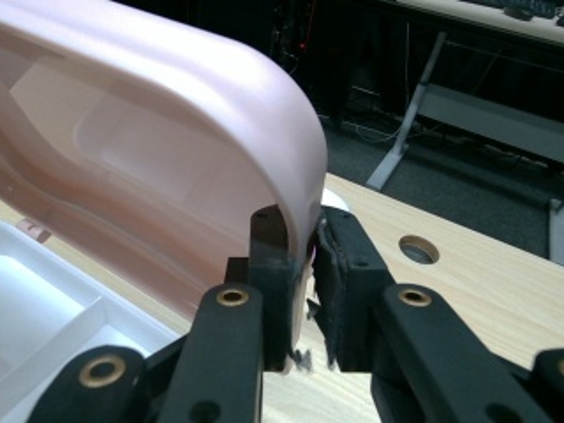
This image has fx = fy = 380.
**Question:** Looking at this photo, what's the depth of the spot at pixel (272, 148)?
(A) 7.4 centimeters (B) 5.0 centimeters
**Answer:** A

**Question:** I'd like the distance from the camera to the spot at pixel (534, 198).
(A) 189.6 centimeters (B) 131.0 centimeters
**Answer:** A

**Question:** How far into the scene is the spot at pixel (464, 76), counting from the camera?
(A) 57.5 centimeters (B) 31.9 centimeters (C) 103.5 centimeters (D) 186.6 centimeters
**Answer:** D

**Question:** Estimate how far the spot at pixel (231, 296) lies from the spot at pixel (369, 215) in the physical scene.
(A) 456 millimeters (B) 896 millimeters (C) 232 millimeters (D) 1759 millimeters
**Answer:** A

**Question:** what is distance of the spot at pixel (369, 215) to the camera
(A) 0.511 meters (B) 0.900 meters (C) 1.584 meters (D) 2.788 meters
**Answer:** A

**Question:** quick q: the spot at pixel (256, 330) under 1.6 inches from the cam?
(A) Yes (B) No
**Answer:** B

